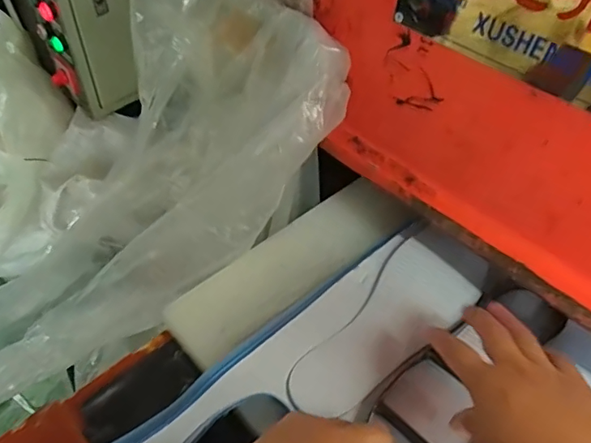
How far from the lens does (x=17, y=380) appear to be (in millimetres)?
546

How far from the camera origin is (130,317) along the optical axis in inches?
21.95

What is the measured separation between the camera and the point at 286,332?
0.487 meters

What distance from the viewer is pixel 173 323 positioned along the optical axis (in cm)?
50.0

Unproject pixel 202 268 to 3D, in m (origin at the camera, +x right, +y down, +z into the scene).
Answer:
(-0.109, 0.055, 0.544)

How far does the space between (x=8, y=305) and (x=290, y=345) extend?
391 millimetres

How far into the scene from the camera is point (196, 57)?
0.583 m

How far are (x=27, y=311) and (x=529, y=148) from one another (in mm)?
632

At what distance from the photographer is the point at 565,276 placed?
0.455m

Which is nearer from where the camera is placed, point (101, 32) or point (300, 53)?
point (300, 53)

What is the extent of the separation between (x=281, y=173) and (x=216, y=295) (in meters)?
0.150

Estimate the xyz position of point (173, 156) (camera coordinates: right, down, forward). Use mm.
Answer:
(-173, -90, 660)

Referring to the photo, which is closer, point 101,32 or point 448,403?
point 448,403

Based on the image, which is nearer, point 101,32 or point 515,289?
point 515,289

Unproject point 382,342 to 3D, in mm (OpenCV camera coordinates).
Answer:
(82, 120, 485)

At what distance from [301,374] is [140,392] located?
16.6cm

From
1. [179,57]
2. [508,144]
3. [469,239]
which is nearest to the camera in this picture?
[508,144]

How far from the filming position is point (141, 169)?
0.642 meters

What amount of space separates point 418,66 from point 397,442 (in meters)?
0.333

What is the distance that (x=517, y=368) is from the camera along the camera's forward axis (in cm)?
36.7

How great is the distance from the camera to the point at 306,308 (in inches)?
19.97

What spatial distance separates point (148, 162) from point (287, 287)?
26.5 cm

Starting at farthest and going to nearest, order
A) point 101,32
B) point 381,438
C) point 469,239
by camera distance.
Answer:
point 101,32 > point 469,239 > point 381,438
